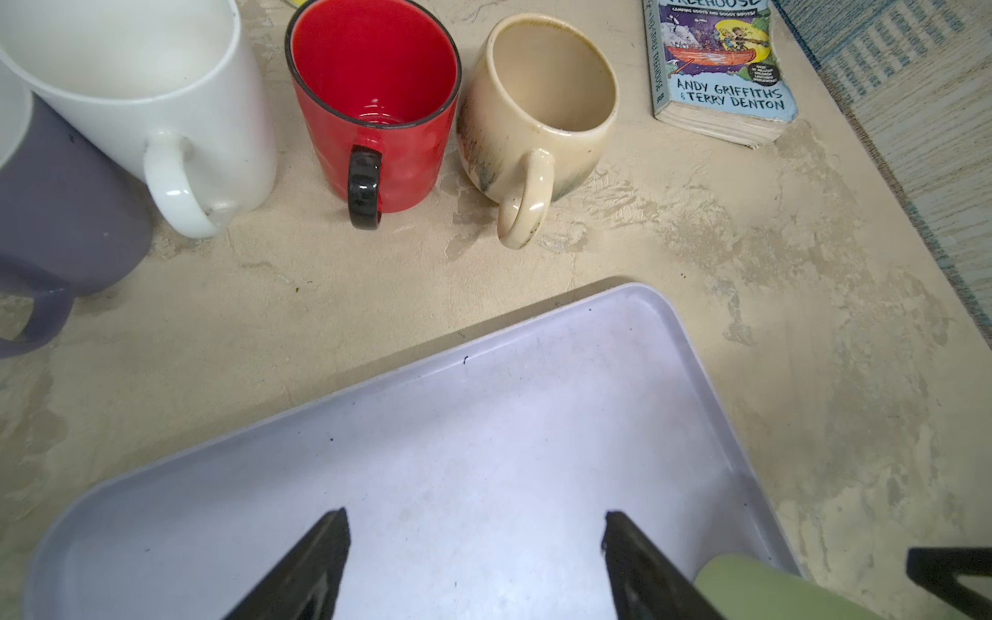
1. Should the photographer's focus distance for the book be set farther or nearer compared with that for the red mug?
farther
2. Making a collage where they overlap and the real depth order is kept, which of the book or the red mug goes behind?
the book
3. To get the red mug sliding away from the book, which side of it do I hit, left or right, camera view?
right
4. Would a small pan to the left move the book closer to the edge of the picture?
yes
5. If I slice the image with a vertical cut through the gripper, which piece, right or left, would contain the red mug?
left
